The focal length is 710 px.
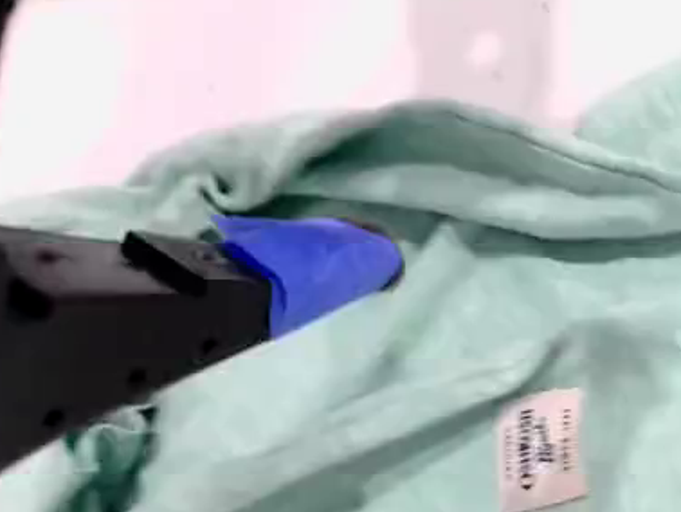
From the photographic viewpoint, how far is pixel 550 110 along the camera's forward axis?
0.147 m

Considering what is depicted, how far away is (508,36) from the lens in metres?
0.163

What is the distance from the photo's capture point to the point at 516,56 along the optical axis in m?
0.159

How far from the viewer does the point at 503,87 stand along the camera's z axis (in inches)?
6.24

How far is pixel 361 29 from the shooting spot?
201 millimetres

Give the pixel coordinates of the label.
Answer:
(541, 455)

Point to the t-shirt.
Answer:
[579, 338]

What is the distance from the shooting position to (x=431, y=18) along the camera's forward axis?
183mm

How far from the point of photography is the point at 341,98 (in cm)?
19.7

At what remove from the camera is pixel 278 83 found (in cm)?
21.9
